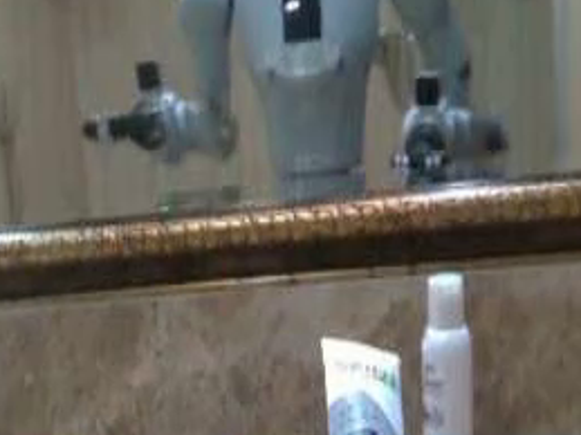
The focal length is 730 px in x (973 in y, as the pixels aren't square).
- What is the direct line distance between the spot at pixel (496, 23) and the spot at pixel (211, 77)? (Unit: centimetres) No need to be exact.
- 157 cm.
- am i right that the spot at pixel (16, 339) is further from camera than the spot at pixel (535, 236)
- Yes.
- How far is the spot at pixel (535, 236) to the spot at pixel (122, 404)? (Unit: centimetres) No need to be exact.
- 40 cm.
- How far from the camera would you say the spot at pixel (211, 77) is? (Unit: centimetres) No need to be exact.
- 158 cm.
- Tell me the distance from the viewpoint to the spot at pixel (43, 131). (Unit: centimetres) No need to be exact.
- 278 cm.
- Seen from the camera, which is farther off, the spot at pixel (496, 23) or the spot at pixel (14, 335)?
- The spot at pixel (496, 23).
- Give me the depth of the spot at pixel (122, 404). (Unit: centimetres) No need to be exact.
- 70 cm.
